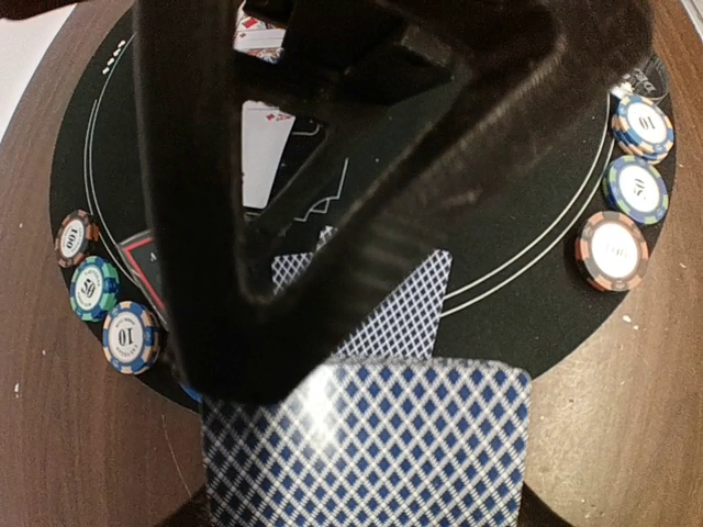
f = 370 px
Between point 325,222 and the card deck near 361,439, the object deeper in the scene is point 325,222.
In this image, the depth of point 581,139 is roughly 16.9 cm.
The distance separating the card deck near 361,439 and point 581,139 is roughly 19.3 cm.
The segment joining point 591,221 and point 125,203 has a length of 26.7 cm.
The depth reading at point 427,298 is 16.2 cm.
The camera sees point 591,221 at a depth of 15.1 cm.
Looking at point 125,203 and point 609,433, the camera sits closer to point 609,433.
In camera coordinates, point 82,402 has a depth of 18.4 cm.
